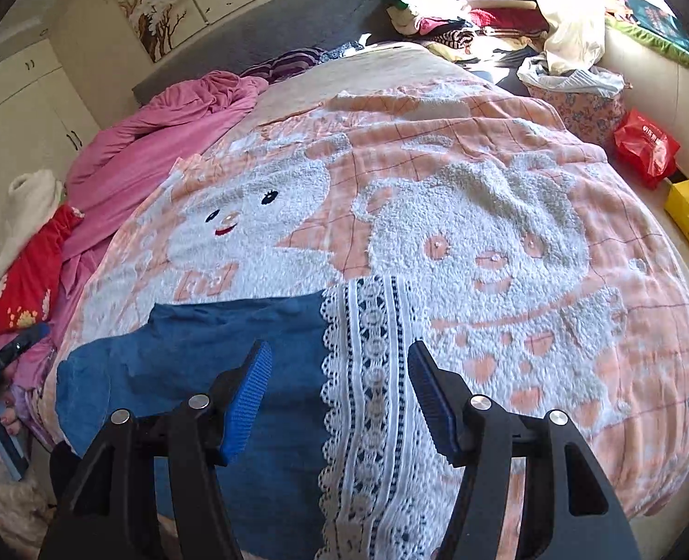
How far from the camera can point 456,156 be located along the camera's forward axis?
11.77 inches

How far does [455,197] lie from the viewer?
0.259 meters

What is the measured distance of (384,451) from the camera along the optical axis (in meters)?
0.135

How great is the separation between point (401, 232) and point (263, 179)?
264 millimetres

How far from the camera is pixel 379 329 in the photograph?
17.3cm

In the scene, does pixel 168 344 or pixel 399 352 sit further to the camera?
pixel 168 344

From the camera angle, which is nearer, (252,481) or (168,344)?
(252,481)

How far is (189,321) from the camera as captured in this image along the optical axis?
0.247 metres

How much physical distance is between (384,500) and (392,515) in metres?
0.011

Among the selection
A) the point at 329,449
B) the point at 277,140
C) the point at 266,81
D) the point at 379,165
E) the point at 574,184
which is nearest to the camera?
the point at 329,449

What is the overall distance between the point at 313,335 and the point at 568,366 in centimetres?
17.8

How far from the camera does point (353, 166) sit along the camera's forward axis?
36.3cm

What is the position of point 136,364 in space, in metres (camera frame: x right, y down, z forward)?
(-0.241, 0.100, 0.254)

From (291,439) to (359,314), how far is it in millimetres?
96

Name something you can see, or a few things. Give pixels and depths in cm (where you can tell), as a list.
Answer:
- red cloth [27, 266]
- lace hem [369, 387]
- pants [193, 354]: 22.3 cm
- red bag [647, 147]

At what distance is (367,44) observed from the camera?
1.397 meters

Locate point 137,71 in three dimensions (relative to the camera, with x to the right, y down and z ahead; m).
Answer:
(-1.771, -1.790, 1.430)

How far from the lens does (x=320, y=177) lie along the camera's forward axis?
0.377 metres
